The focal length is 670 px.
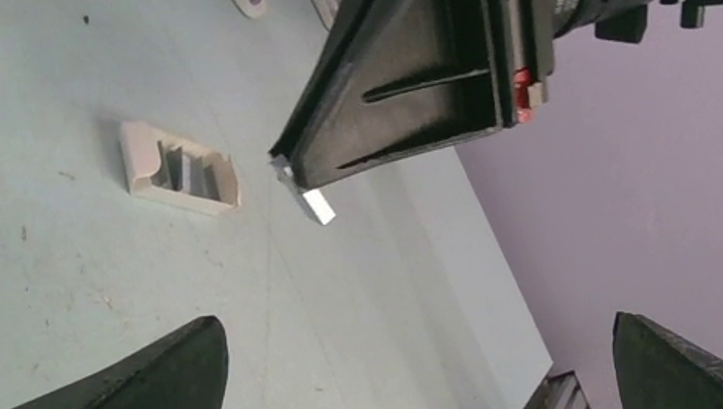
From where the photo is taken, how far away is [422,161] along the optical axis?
66.6 centimetres

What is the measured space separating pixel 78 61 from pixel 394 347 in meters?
0.26

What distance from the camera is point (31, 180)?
0.883 feet

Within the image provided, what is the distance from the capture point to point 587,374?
0.78 metres

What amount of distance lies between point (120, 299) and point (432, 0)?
0.17m

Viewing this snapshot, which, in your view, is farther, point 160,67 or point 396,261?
point 396,261

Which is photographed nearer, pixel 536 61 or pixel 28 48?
pixel 536 61

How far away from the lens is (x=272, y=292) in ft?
1.19

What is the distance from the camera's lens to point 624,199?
0.75 meters

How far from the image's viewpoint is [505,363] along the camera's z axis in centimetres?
61.3

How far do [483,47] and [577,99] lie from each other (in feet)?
1.87

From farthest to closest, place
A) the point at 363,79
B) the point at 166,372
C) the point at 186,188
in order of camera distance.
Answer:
the point at 186,188 → the point at 363,79 → the point at 166,372

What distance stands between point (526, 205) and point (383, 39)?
60.4 centimetres

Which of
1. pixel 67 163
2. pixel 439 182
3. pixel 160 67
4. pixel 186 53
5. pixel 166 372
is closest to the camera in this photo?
pixel 166 372

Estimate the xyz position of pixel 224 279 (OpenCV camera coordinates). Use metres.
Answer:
(-0.067, 0.038, 0.336)

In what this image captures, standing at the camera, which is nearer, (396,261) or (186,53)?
(186,53)

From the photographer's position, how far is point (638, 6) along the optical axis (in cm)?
30.8

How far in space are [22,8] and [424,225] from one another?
0.37 meters

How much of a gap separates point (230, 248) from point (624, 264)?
1.817 feet

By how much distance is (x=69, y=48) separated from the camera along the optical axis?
0.32 meters

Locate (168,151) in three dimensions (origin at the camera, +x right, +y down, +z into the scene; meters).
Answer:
(-0.093, -0.025, 0.337)

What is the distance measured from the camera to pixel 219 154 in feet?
1.17

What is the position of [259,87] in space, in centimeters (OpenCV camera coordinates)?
(-6.6, -7.7, 45.6)
